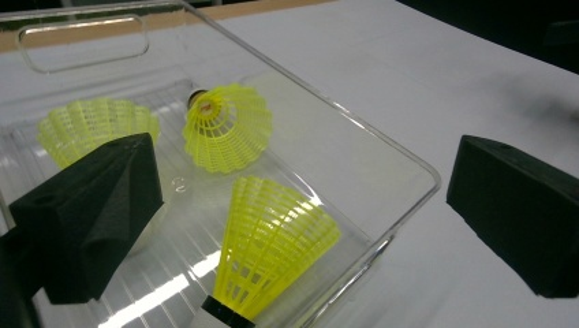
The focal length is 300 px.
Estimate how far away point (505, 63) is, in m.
0.482
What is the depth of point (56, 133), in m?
0.159
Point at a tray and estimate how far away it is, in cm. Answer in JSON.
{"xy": [139, 51], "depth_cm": 28.8}
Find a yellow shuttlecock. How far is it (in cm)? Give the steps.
Position in the image: (228, 127)
Edge pixels: (227, 86), (227, 171)
Span in the image = 171 − 86 = 85 px
Actual span ≈ 6.3 cm
Distance = focal length × actual span ÷ span in the image = 300 × 6.3 ÷ 85 = 22.2 cm
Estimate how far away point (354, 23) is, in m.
0.507
